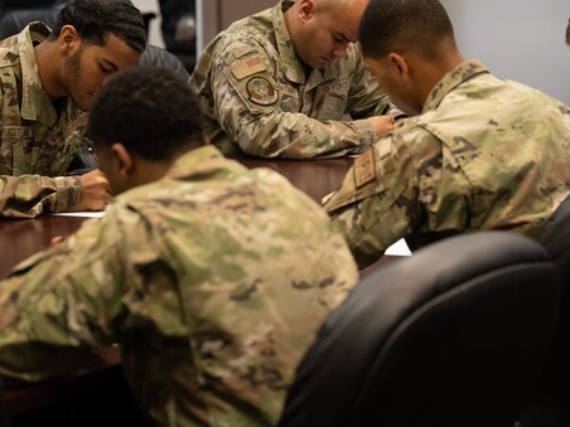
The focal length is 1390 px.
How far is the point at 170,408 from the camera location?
188 centimetres

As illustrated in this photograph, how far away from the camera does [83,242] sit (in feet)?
6.01

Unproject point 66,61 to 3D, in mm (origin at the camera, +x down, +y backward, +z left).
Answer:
(-360, -3258, 517)

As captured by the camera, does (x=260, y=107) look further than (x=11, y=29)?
No

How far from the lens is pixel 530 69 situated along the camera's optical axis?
6.66 metres

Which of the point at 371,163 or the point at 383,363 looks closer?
the point at 383,363

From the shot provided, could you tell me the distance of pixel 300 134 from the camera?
3.69 m

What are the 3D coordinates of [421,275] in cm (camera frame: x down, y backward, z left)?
(7, -168, -17)

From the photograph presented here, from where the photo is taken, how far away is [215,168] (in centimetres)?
192

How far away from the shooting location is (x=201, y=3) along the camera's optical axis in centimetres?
681

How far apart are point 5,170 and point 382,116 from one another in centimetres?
120

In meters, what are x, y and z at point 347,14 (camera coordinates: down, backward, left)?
(-0.55, -3.82, -0.17)

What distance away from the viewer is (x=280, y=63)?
12.8 feet

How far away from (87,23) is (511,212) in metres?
1.21

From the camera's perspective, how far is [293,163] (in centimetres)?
366

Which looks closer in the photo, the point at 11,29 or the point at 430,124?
the point at 430,124

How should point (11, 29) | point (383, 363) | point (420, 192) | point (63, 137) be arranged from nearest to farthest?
point (383, 363) → point (420, 192) → point (63, 137) → point (11, 29)

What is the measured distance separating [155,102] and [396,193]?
62 centimetres

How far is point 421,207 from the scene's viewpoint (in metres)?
2.48

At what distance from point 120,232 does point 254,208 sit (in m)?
0.19

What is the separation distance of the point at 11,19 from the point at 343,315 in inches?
186

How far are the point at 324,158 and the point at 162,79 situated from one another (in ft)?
5.61

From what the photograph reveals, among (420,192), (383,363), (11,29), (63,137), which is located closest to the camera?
(383,363)
